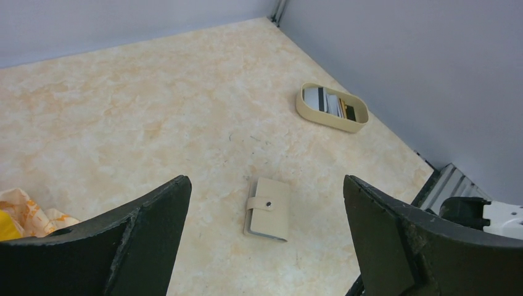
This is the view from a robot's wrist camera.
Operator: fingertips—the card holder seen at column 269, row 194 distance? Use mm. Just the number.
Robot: 342
